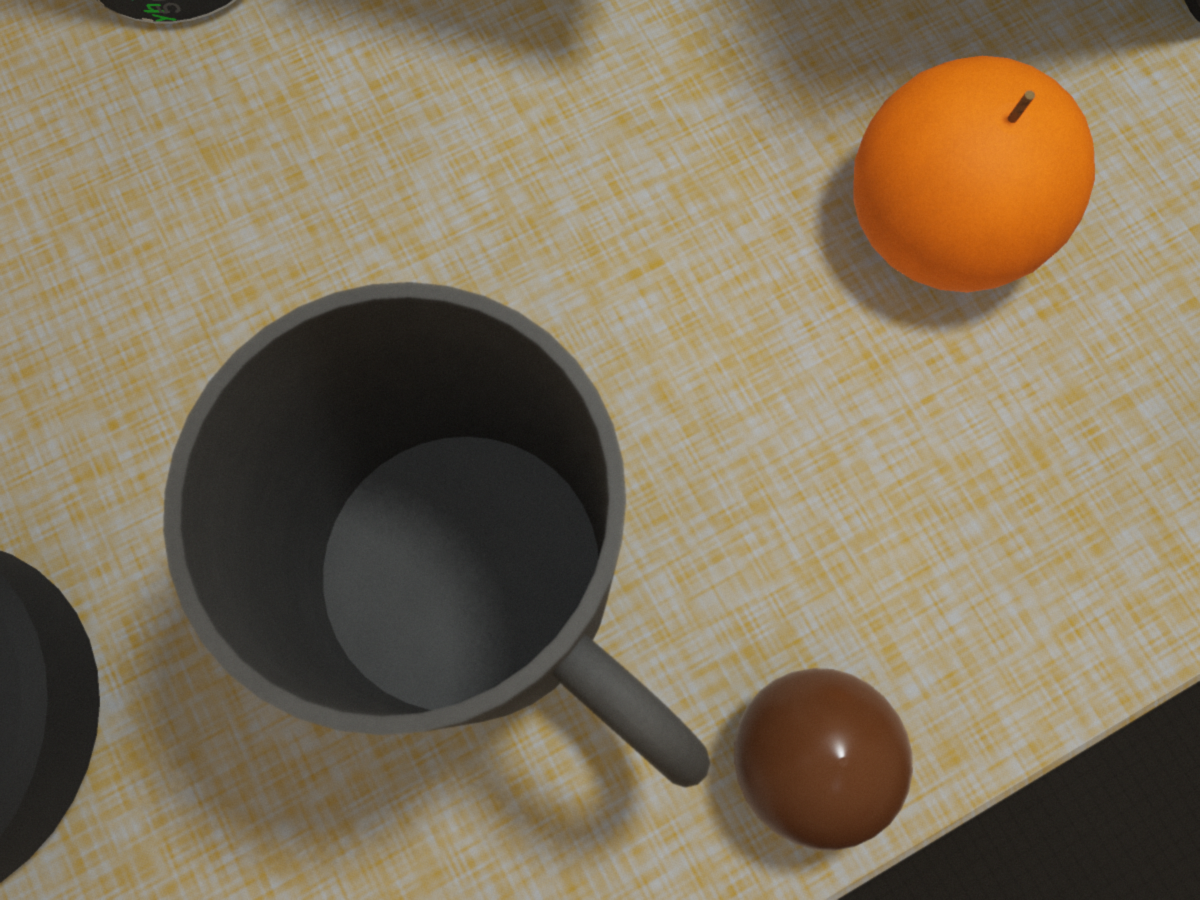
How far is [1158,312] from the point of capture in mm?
303

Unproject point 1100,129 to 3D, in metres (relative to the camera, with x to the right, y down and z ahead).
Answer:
(0.157, -0.100, 0.317)

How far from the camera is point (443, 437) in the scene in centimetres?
28.4

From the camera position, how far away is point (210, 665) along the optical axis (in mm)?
273

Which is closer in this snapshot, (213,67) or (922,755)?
(922,755)

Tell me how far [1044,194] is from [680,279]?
0.101 metres

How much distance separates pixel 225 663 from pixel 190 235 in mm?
176

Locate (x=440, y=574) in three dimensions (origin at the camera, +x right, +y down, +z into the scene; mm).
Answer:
(-43, 34, 276)

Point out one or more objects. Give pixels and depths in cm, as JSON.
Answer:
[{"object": "mug", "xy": [409, 521], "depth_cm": 27.9}]

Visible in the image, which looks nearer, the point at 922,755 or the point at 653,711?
the point at 653,711

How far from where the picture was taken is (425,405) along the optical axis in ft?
0.832

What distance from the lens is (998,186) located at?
252 mm

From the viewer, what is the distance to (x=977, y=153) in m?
0.252

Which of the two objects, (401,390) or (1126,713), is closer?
(401,390)

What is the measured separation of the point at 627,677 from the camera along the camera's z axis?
186mm

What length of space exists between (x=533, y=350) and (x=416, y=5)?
0.613 feet

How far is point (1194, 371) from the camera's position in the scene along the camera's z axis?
298mm

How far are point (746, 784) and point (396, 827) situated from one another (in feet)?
0.303
